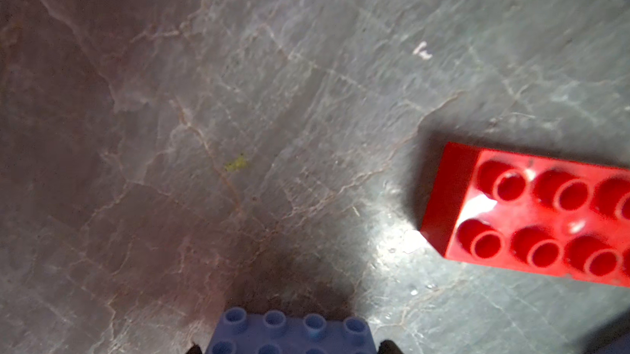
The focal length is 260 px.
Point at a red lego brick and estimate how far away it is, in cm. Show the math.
Position in the image: (531, 214)
Edge pixels: (538, 273), (555, 159)
Size in the image = √((555 − 538)² + (273 − 159)²) = 115 px
True size ≈ 3.1 cm
Distance from the camera = focal length × true size / size in the image = 260 × 3.1 / 115 = 7.0 cm
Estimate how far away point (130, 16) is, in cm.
8.1
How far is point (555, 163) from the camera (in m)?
0.070
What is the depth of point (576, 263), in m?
0.077
